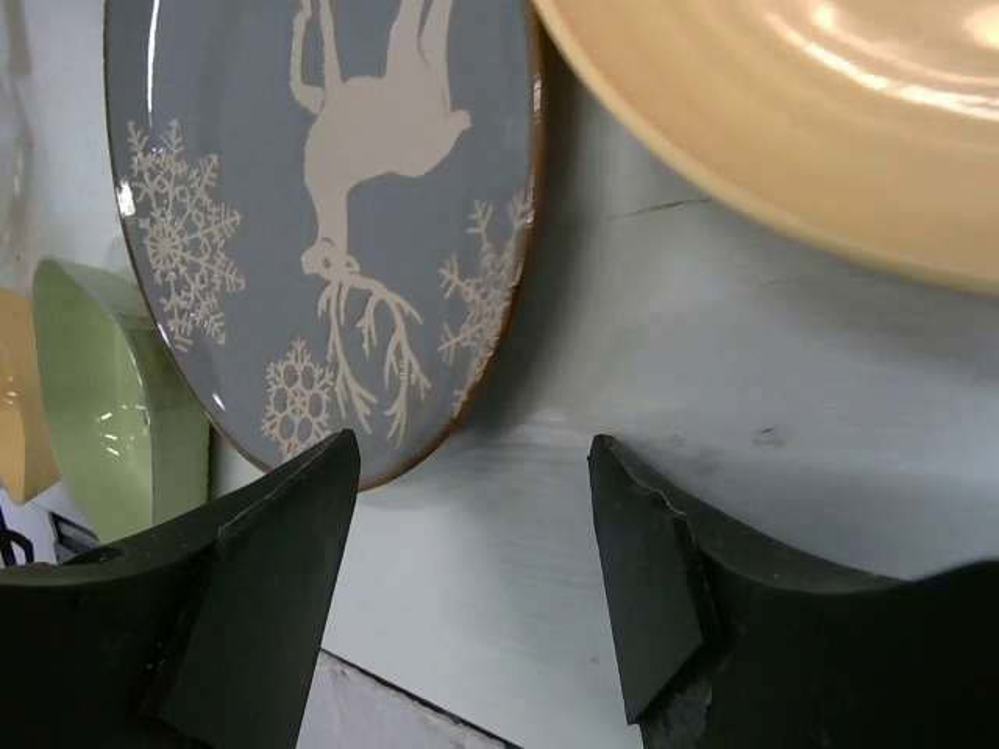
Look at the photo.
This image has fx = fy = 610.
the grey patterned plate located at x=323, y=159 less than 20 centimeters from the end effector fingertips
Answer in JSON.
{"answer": true}
